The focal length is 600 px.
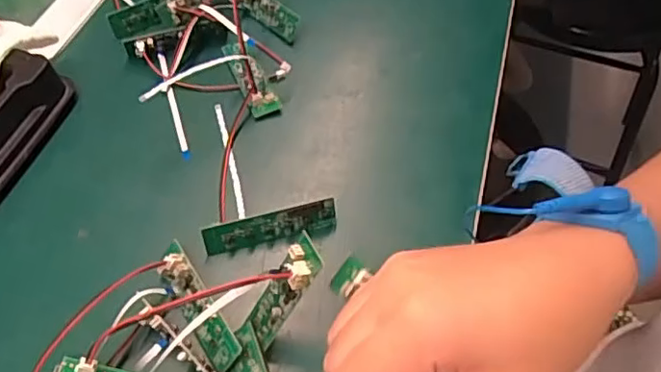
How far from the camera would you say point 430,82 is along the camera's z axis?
46.1cm

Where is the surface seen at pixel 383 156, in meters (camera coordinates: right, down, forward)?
(0.036, -0.021, 0.415)

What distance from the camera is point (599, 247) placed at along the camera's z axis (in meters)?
0.232

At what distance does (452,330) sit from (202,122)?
28.4cm

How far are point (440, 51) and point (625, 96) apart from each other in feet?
3.290

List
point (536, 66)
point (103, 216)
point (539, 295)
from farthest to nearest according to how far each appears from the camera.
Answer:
point (536, 66) → point (103, 216) → point (539, 295)

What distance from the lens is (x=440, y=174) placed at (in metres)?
0.405

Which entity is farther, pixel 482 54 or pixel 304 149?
pixel 482 54

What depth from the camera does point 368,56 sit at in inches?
18.81

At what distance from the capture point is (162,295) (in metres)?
0.338

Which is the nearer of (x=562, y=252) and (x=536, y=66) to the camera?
(x=562, y=252)

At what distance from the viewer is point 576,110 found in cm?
132.8

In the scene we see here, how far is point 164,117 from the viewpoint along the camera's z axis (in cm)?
43.3

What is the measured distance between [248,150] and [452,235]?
15.0 cm

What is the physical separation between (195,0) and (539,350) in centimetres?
40.0

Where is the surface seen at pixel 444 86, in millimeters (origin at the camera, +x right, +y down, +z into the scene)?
(87, -76, 457)

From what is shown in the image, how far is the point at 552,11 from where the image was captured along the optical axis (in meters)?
0.890

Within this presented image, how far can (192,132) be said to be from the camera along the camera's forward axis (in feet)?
1.398

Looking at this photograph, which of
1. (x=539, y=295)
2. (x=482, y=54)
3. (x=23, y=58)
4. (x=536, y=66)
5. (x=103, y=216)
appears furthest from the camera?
(x=536, y=66)

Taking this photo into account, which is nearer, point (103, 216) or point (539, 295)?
point (539, 295)

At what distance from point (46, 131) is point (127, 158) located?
64 millimetres

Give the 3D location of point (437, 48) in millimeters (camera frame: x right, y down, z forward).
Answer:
(88, -113, 492)

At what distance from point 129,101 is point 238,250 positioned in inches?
6.18
